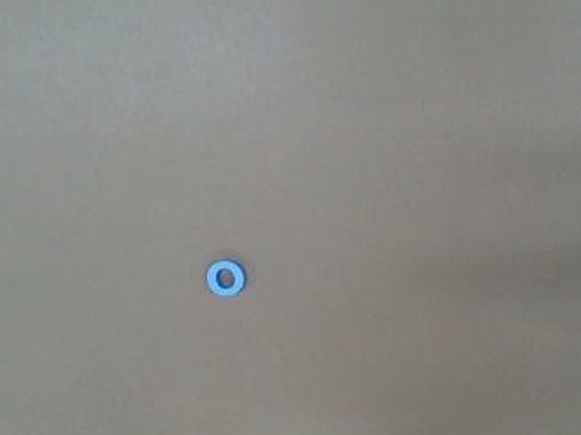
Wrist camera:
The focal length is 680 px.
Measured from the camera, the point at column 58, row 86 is 60.1 cm away.
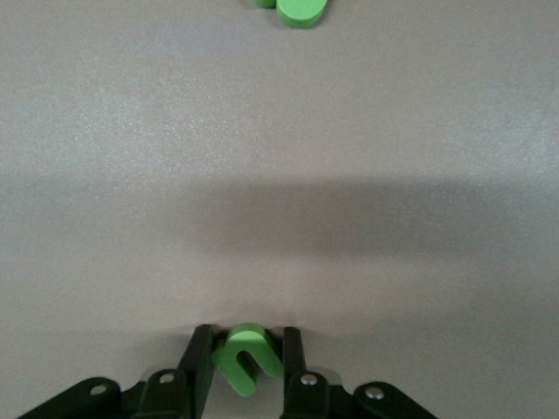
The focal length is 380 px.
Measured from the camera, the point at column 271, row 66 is 14.4 cm away.
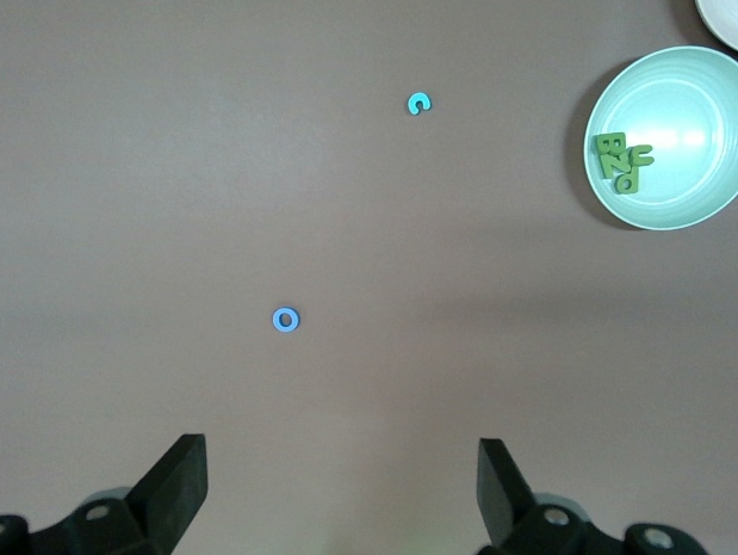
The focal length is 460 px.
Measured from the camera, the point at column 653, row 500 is 62.9 cm away.
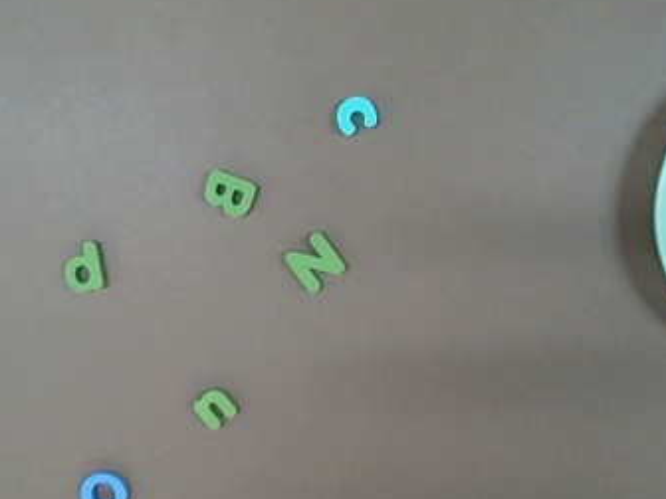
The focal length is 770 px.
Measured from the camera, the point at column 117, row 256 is 50.8 cm away.
